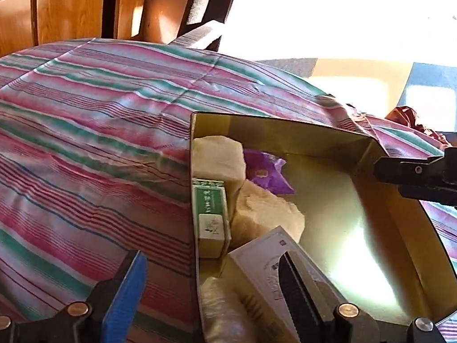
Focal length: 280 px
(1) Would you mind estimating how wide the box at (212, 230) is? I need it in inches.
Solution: Approx. 1.1 inches.
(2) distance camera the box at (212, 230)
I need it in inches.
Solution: Approx. 8.7 inches.
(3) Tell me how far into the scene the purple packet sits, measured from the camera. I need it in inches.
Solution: Approx. 11.6 inches.
